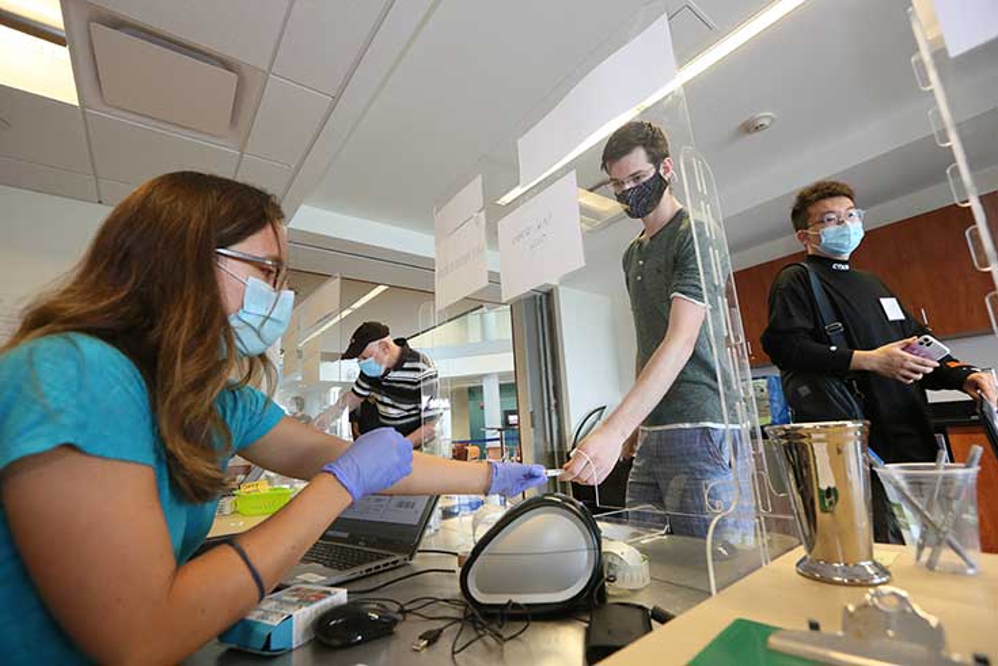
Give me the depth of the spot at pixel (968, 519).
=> 56.3 cm
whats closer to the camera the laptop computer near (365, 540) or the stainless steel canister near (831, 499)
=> the stainless steel canister
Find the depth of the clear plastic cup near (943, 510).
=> 57.1 cm
